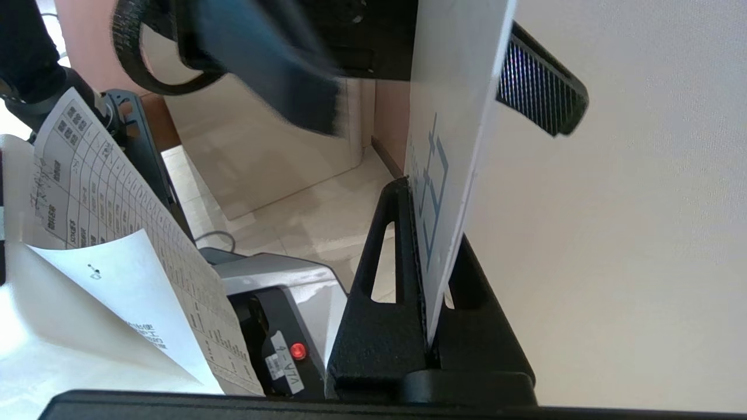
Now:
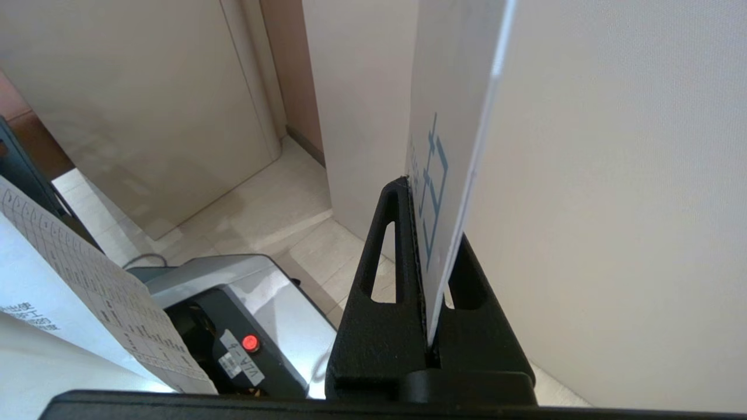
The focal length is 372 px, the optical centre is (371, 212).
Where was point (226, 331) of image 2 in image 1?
[278, 332]
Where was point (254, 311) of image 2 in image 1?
[307, 319]
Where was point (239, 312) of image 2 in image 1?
[294, 317]
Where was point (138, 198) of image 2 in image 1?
[225, 180]
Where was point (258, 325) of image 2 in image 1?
[308, 335]
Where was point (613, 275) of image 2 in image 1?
[709, 400]
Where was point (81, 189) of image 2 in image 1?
[178, 157]
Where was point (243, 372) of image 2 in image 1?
[285, 377]
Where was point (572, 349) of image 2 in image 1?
out of view
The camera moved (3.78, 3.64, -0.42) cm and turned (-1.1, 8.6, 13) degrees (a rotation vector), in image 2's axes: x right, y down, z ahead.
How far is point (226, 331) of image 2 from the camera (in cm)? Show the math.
Match in image 1: (278, 332)
Lens distortion: small
With the camera's turn undone = (278, 332) rotated by (1.1, -8.6, -13) degrees = (248, 354)
Shift in y = 354 - 331 = 23 px
Pixels from centre = 354 - 212 = 142 px
Depth = (focal length · move down - pixels from centre · move ahead) / shift = (372 · 3.64 - 142 · (-0.42)) / 23 = (1354.08 - (-59.64)) / 23 = 1413.72 / 23 = 61.5 cm
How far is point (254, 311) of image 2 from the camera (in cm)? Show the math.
Match in image 1: (307, 319)
Lens distortion: small
With the camera's turn undone = (307, 319) rotated by (1.1, -8.6, -13) degrees = (275, 333)
Shift in y = 333 - 311 = 22 px
Pixels from centre = 333 - 212 = 121 px
Depth = (focal length · move down - pixels from centre · move ahead) / shift = (372 · 3.64 - 121 · (-0.42)) / 22 = (1354.08 - (-50.82)) / 22 = 1404.9 / 22 = 63.9 cm
